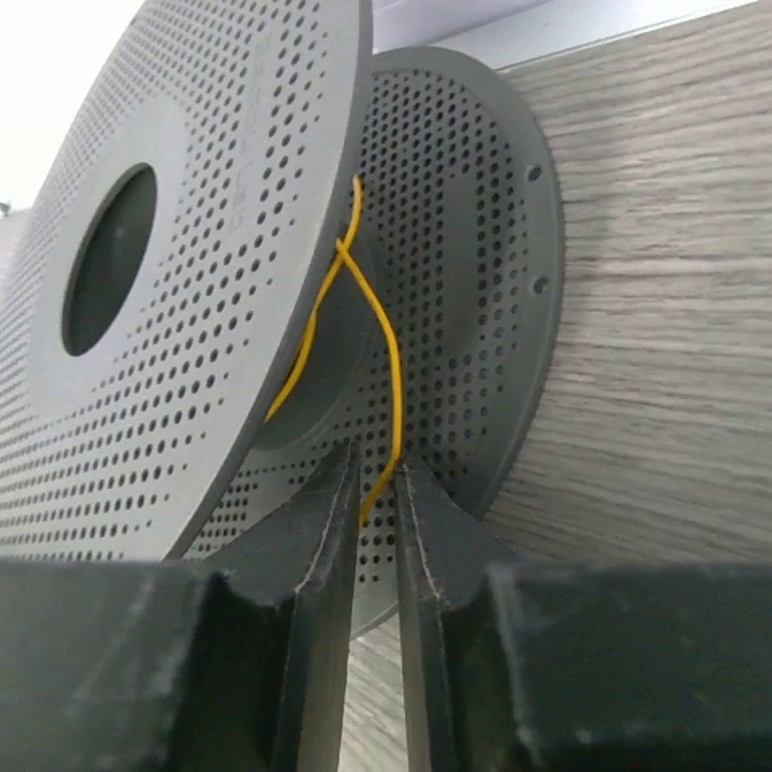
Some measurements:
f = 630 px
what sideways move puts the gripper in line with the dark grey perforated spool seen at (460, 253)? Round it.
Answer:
It's 2 centimeters to the right.
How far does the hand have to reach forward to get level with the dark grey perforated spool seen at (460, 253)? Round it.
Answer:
About 5 centimeters along the axis.
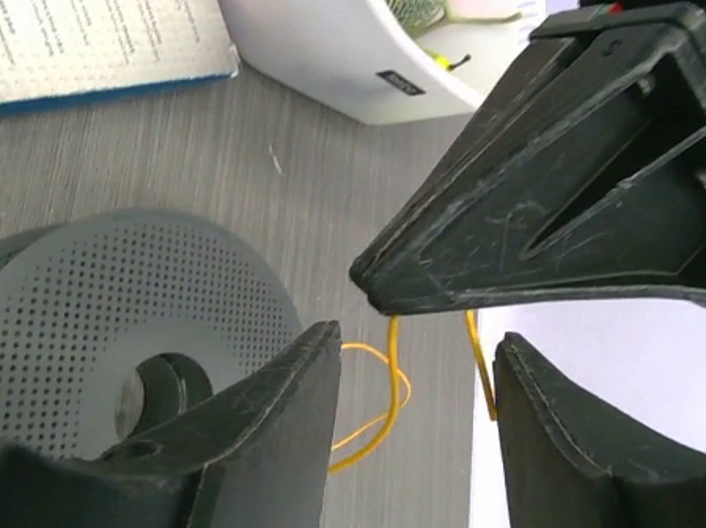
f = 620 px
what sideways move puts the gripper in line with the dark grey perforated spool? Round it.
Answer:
It's 16 centimeters to the left.
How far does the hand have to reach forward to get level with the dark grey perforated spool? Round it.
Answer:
About 6 centimeters along the axis.
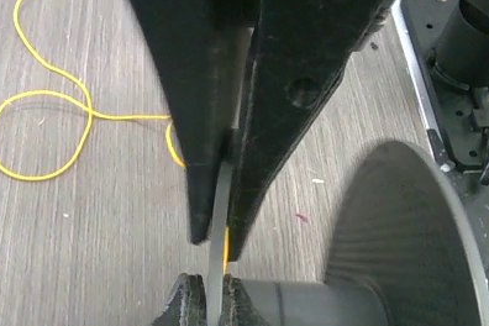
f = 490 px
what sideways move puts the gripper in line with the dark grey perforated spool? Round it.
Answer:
It's 6 centimeters to the right.
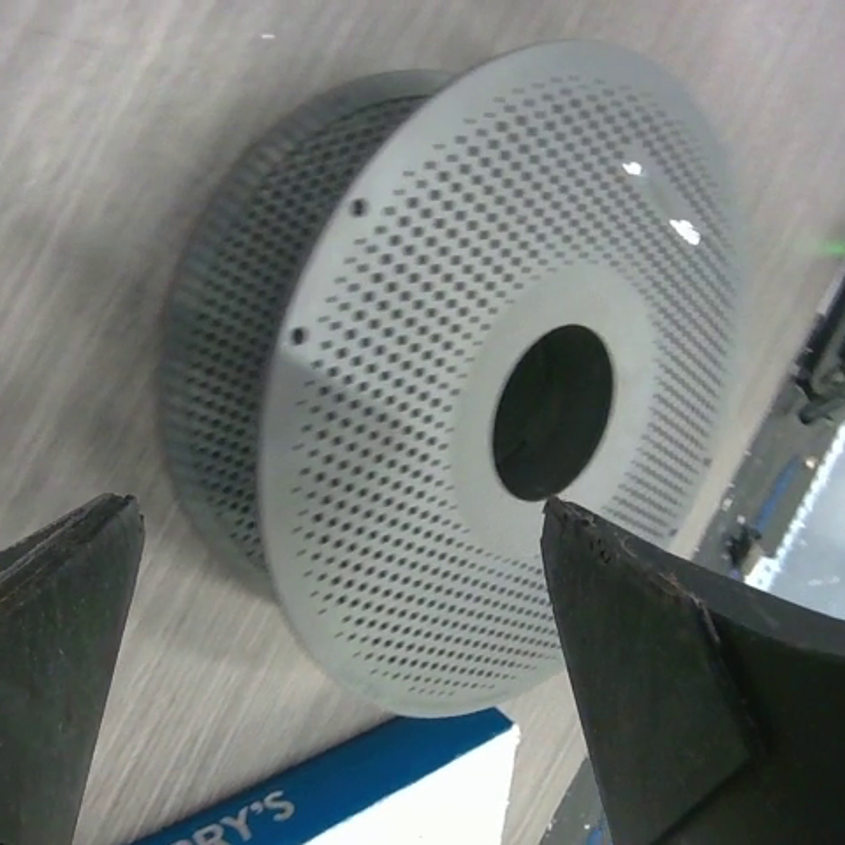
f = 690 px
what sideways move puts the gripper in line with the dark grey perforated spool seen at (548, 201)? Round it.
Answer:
It's 5 centimeters to the right.
